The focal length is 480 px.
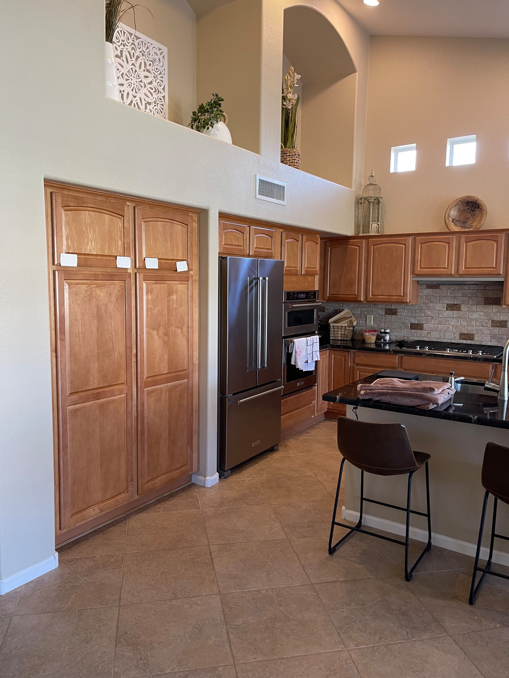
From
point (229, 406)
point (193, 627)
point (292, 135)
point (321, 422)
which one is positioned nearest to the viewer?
point (193, 627)

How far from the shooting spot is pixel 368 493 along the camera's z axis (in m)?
3.18

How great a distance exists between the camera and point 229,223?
3.89 metres

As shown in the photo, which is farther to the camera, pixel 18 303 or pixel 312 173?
pixel 312 173

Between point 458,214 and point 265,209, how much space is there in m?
2.38

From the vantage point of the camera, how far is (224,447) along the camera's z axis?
3.88m

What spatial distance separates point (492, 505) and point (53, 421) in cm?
255

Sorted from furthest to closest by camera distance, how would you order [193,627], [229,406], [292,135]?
[292,135] > [229,406] > [193,627]

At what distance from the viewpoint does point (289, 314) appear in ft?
15.5

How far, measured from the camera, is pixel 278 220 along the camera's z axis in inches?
170

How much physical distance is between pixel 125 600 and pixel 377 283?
4168 millimetres

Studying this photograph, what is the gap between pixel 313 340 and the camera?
502 cm

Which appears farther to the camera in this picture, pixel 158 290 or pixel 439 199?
pixel 439 199

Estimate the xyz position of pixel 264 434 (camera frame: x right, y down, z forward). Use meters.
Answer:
(0.09, 0.86, 4.34)

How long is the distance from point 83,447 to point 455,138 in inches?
192

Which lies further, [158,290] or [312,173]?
[312,173]

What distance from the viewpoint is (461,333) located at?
5398 millimetres

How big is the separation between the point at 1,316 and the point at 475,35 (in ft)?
17.3

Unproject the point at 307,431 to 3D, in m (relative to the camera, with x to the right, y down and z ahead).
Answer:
(0.57, 1.01, 5.27)

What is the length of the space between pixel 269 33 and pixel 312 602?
13.5 feet

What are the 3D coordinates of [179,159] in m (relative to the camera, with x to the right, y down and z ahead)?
(-0.51, -1.21, 3.26)

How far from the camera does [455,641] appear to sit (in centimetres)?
218

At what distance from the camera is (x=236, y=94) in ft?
13.3
